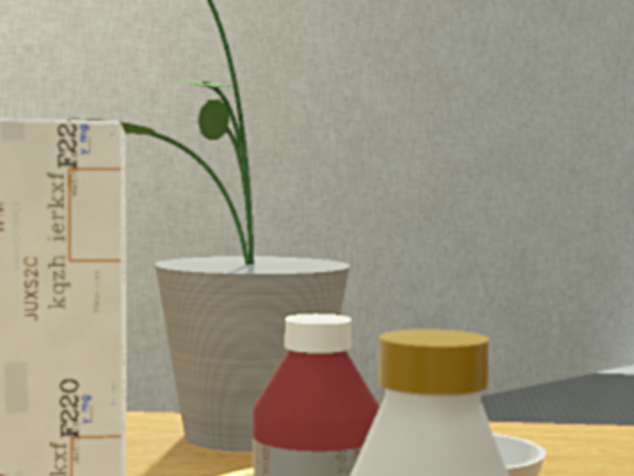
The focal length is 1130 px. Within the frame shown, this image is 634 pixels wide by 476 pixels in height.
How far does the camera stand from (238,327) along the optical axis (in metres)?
0.786

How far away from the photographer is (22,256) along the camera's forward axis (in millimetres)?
353

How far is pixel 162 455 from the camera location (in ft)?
2.612

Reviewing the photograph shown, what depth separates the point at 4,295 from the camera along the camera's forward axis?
0.353 m

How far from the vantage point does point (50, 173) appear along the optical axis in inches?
13.89

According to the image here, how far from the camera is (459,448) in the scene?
293 mm

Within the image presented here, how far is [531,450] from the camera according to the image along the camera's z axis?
27.16 inches
